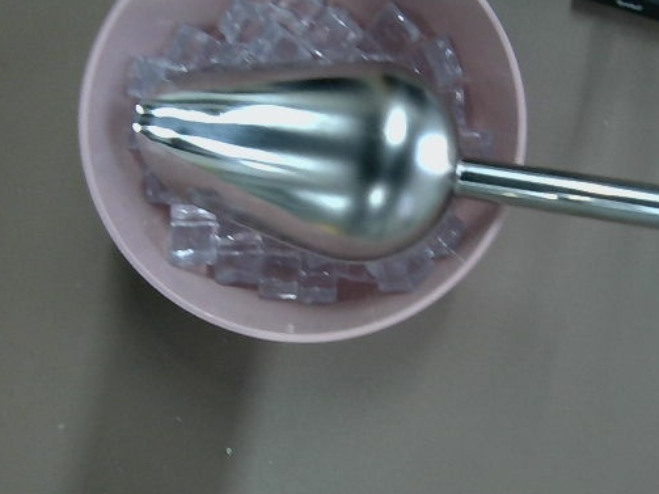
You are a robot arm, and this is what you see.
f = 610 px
what depth is the metal scoop near column 311, row 161 at
Give it in m.
0.264
what depth is the point at column 216, row 439 at
Give it in m.
0.363
Calculate the distance from the point at column 216, row 439 to the metal scoop near column 311, row 161. Give it in m.
0.190
Camera-to-point at column 398, row 201 range? Give it in m.
0.263
In this photo, does the point at column 273, row 456 lie less than 0.23m from the point the shot was taken from?
nope
How far is the point at column 119, row 467 located from the point at column 398, row 201? Give it in m.
0.236
Nearer to camera: the point at column 484, row 210, or the point at column 152, row 361?
point at column 484, row 210
